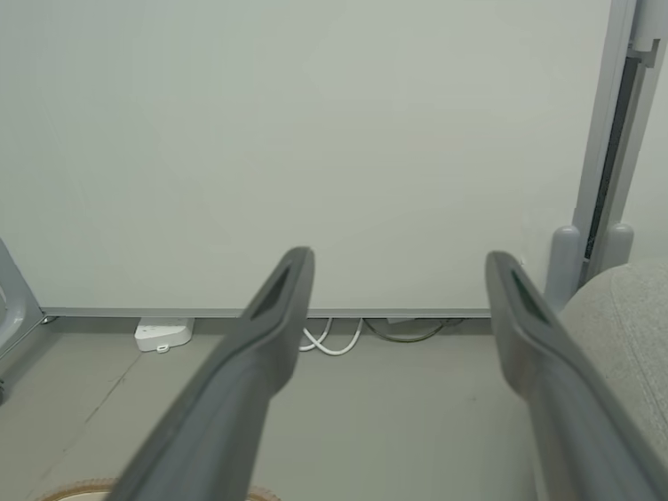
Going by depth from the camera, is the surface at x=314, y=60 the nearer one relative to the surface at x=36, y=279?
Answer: Yep
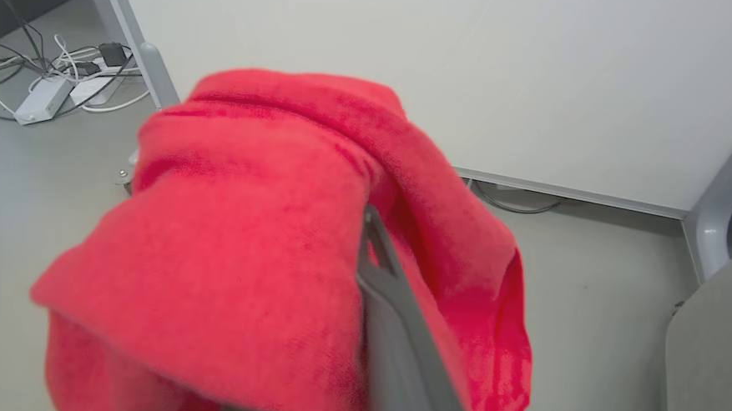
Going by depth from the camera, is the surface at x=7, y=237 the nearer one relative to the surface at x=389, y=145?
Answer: Nope
